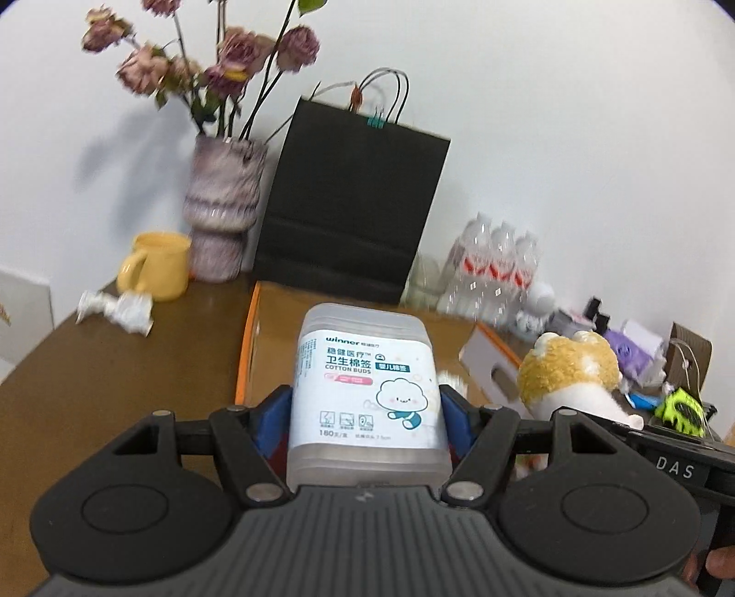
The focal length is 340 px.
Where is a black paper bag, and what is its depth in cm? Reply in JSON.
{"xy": [354, 202], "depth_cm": 52.8}
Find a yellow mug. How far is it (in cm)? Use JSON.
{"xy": [156, 264], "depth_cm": 41.8}
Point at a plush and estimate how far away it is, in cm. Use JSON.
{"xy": [570, 368], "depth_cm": 20.3}
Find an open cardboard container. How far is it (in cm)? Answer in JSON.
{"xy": [248, 349], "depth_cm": 28.3}
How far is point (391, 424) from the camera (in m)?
0.12
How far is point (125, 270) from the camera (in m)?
0.37
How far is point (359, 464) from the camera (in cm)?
10.6
